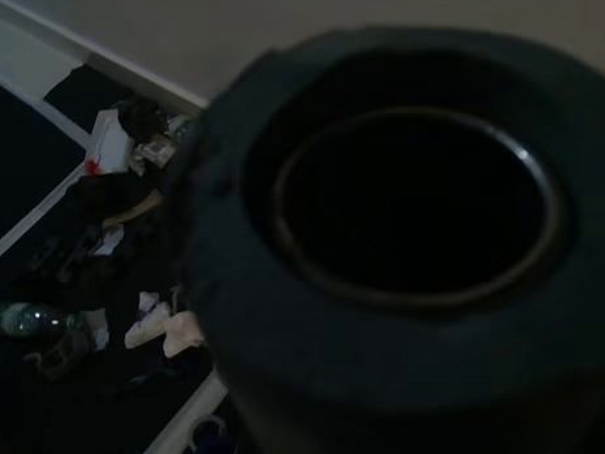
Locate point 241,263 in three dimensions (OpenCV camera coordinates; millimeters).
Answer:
(-5, 3, 40)

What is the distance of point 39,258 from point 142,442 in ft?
0.868

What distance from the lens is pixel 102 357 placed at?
0.579m

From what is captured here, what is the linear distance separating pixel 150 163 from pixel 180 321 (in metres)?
0.243

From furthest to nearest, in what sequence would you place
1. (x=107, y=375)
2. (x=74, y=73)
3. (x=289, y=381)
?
(x=74, y=73), (x=107, y=375), (x=289, y=381)

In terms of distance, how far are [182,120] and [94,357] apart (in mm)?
311

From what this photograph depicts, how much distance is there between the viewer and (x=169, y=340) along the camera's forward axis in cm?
54.4

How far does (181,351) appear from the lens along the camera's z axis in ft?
1.805

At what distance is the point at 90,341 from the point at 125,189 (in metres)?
0.201

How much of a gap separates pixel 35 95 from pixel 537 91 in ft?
3.000

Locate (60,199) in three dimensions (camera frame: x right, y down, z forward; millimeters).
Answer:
(-317, -35, 711)

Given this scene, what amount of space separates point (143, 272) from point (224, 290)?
1.994 ft

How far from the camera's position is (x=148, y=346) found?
57.0 centimetres

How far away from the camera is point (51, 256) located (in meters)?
0.646

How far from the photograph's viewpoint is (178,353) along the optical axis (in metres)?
0.544

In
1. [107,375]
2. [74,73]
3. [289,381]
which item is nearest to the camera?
[289,381]

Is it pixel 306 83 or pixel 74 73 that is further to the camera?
pixel 74 73

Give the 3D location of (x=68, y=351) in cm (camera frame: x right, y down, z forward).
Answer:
(-25.4, 13.6, 58.0)

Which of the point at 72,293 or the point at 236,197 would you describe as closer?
the point at 236,197

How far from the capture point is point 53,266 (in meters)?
0.642

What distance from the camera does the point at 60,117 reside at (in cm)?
79.3

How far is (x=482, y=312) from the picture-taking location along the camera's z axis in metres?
0.038

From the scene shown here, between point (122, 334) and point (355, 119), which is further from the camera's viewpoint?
point (122, 334)
